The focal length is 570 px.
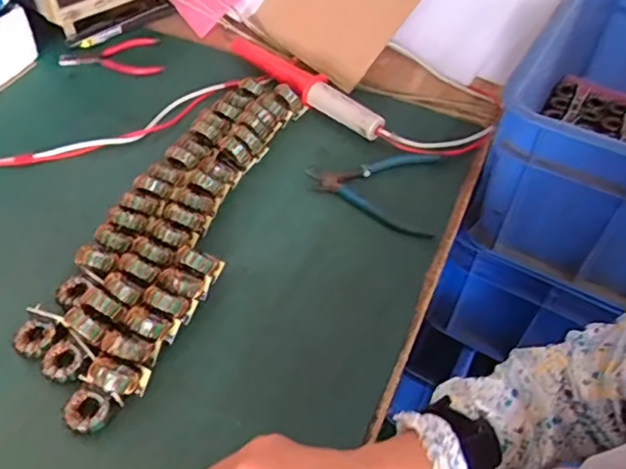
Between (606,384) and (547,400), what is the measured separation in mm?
49

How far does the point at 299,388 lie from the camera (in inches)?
18.17

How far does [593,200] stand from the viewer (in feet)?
1.783

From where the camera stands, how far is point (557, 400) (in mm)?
390

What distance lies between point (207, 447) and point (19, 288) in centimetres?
22.9

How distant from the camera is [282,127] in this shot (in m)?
0.667

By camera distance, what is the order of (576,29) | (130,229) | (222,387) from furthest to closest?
(576,29) → (130,229) → (222,387)

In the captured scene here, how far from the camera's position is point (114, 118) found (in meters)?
0.687

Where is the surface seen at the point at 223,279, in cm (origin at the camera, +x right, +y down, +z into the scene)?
(-8.2, 4.1, 52.4)

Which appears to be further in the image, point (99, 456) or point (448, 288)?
point (448, 288)

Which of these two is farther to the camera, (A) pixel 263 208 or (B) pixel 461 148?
(B) pixel 461 148

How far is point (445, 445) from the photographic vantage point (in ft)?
1.173

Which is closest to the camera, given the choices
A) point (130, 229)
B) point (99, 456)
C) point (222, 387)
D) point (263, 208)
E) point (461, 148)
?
point (99, 456)

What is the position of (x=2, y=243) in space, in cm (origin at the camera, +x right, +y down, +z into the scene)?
(-29.1, 0.9, 53.3)

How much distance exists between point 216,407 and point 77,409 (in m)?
0.103

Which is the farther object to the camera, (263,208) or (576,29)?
(576,29)

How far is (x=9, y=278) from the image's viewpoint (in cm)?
51.3

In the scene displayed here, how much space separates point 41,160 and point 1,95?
0.453ft

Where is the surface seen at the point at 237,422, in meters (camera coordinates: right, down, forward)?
(-0.059, 0.146, 0.442)

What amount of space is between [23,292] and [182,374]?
0.170 metres

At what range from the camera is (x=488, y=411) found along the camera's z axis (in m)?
0.385

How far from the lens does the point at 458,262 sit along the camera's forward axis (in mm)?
701

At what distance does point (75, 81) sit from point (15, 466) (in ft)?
1.573
